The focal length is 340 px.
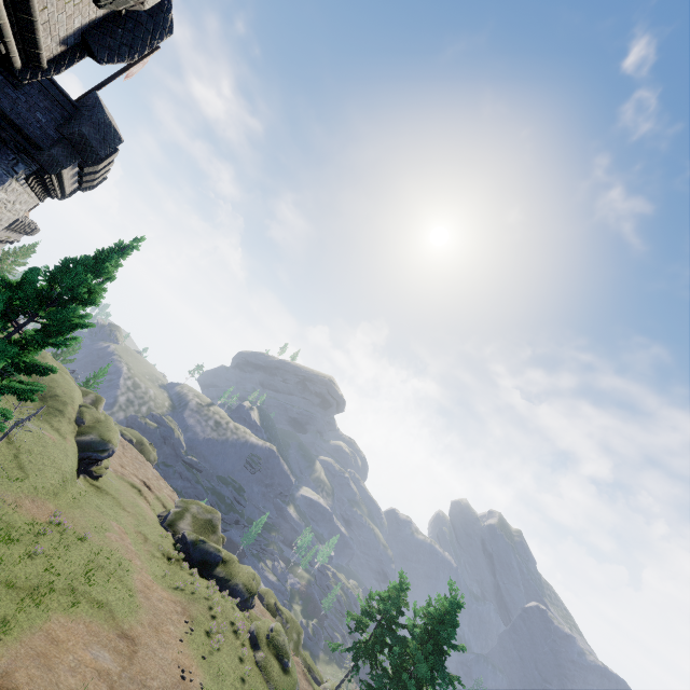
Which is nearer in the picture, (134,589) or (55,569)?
(55,569)

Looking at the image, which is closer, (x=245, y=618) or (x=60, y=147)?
(x=60, y=147)

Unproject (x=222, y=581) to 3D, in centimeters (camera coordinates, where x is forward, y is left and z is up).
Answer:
(3494, 1239, -2396)

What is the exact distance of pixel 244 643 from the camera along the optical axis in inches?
1069

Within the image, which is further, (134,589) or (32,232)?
(32,232)

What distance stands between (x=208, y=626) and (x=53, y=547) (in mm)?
12744

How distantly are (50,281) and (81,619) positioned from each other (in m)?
19.0

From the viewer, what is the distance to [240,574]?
119ft

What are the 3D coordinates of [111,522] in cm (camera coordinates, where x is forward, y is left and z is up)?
(3325, 2250, -1709)

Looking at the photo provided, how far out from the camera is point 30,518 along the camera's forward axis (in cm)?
2394

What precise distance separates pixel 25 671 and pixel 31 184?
20.1m

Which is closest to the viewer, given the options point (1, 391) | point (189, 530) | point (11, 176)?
point (1, 391)

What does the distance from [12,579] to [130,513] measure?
25758 mm

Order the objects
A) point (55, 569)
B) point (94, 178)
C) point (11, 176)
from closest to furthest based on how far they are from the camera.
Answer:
point (11, 176) < point (94, 178) < point (55, 569)

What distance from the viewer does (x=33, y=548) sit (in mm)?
20953

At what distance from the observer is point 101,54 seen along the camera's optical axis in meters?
6.56

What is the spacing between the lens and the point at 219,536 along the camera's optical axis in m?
45.5

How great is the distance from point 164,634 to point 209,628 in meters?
4.59

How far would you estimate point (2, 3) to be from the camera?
443 cm

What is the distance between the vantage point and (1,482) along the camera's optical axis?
940 inches

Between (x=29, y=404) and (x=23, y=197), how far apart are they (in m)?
33.7

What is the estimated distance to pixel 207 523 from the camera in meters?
45.9

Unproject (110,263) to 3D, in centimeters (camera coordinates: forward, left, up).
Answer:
(1348, 916, 318)
